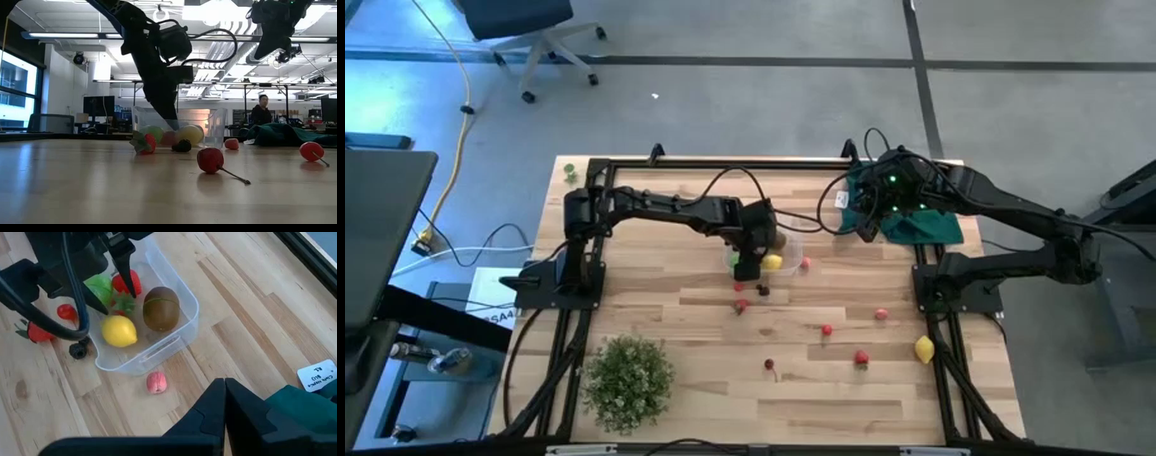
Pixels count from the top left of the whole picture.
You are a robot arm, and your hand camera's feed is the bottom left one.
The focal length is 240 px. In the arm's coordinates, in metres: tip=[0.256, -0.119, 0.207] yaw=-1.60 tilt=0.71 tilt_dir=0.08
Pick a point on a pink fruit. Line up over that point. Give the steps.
Pink fruit: pixel (157, 382)
Spot straight below the gripper: (225, 417)
Error right in the picture ≈ -0.092 m
Error up in the picture ≈ 0.046 m
Picture right, in the arm's axes = (cos(yaw), sin(yaw)) = (cos(-1.60), sin(-1.60)) = (-0.029, -1.000)
Picture up, in the arm's axes = (-sin(yaw), cos(yaw)) = (1.000, -0.029)
Move = error right · picture right + error up · picture up = -0.092 · (-0.029, -1.000) + 0.046 · (1.000, -0.029) = (0.049, 0.091) m
Goal = tip + move = (0.256, -0.119) + (0.049, 0.091) = (0.305, -0.028) m
Length of the move = √(0.049² + 0.091²) = 0.103 m
Lined up already (within 0.02 m)? 0.103 ≥ 0.02, so no
